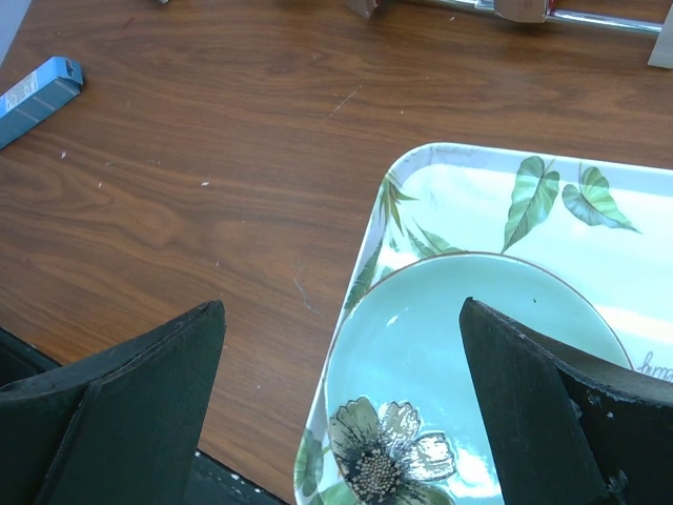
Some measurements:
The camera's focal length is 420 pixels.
> If only the left half of the picture were blacked out, would the floral tray at (585,220) be mostly blacked out too?
no
> If I add a logo on one half, which half keeps it off the part of the floral tray at (585,220), left or right?
left
